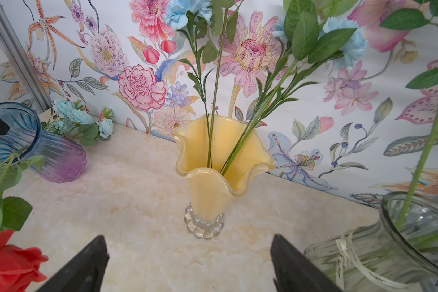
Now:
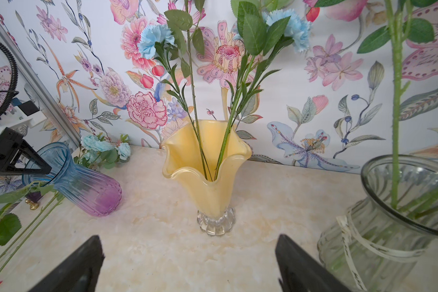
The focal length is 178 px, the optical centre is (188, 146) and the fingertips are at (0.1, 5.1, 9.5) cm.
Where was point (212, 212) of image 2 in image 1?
[209, 215]
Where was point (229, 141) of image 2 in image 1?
[247, 146]
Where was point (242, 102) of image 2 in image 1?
[270, 107]
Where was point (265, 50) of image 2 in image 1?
[313, 58]
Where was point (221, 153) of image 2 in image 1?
[232, 155]
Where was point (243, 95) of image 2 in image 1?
[274, 100]
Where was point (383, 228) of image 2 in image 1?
[382, 258]
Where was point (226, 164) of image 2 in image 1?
[252, 173]
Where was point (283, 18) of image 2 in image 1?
[347, 29]
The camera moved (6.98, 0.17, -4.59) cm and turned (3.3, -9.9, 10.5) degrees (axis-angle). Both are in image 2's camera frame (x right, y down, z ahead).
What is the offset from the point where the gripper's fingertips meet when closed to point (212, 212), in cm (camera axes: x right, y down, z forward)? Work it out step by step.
In image 1: (209, 215)
Lens distortion: small
Corrected for the turn = (209, 215) rotated by (-3.3, 9.9, -10.5) degrees = (256, 222)
Parallax in x = 256 - 212 = 44 px
Pixels from centre = 256 - 188 = 68 px
Depth = (focal length * move right - pixels from centre * move ahead) / parallax = (178 * 6.98 - 68 * (-4.59)) / 44 = (1242.44 - (-312.12)) / 44 = 1554.56 / 44 = 35.3 cm
Right of the camera ~ 4.8 cm
Down from the camera ~ 12.1 cm
Offset = (right, down, depth) - fingertips = (4.8, 12.1, 35.3) - (0.1, 5.1, 9.5) = (4.7, 7.0, 25.8) cm
Between the fingers? no
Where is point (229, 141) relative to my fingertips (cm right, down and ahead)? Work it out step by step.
In image 1: (247, 146)
Lens distortion: small
Corrected for the turn = (247, 146) rotated by (-3.3, 9.9, -10.5) degrees = (283, 142)
Parallax in x = 283 - 229 = 54 px
Pixels from centre = 283 - 188 = 95 px
Depth = (focal length * move right - pixels from centre * move ahead) / parallax = (178 * 6.98 - 95 * (-4.59)) / 54 = (1242.44 - (-436.05)) / 54 = 1678.49 / 54 = 31.1 cm
Right of the camera = (x - centre x) * depth / focal length = (229 - 188) * 31.1 / 178 = 7.2 cm
Down from the camera = (y - centre y) * depth / focal length = (141 - 146) * 31.1 / 178 = -0.9 cm
Offset = (right, down, depth) - fingertips = (7.2, -0.9, 31.1) - (0.1, 5.1, 9.5) = (7.1, -6.0, 21.6) cm
Between the fingers? no
